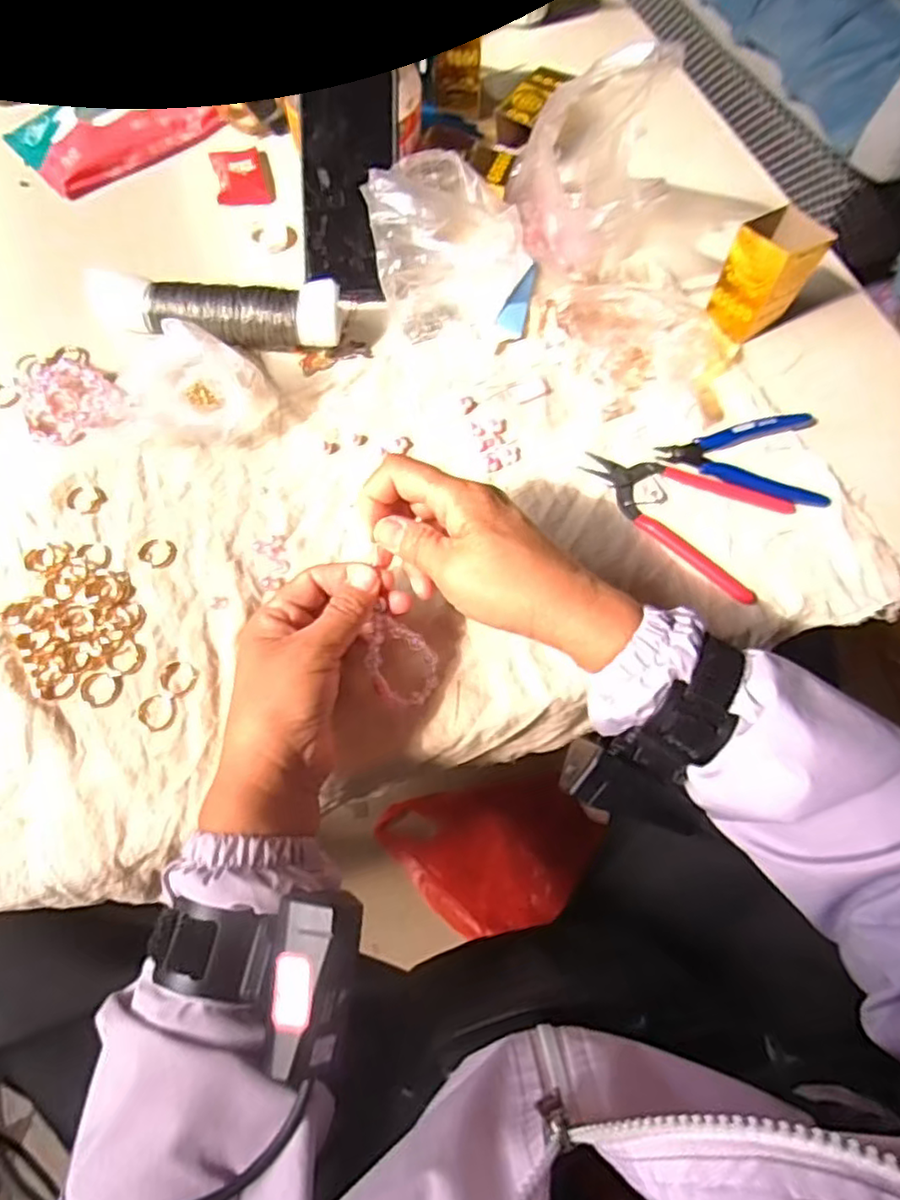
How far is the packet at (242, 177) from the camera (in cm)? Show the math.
Opposite edges: (213, 170), (272, 171)
True span parallel to the image plane ≈ 5.1 cm
Span in the image = √((272 − 213)² + (171 − 170)²) = 59 px
Focal length ≈ 670 px
Distance = focal length × true span / span in the image = 670 × 5.1 / 59 = 57.9 cm
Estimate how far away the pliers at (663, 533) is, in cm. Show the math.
Opposite edges: (588, 454), (756, 601)
True span parallel to the image plane ≈ 15.7 cm
Span in the image = √((756 − 588)² + (601 − 454)²) = 223 px
Distance = focal length × true span / span in the image = 670 × 15.7 / 223 = 47.2 cm
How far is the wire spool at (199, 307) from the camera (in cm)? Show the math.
Opposite edges: (91, 307), (344, 318)
True span parallel to the image plane ≈ 18.9 cm
Span in the image = √((344 − 91)² + (318 − 307)²) = 253 px
Distance = focal length × true span / span in the image = 670 × 18.9 / 253 = 50.1 cm
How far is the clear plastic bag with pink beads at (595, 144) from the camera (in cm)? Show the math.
Opposite edges: (635, 43), (563, 275)
True span parallel to the image plane ≈ 18.6 cm
Span in the image = √((635 − 563)² + (275 − 43)²) = 243 px
Distance = focal length × true span / span in the image = 670 × 18.6 / 243 = 51.3 cm
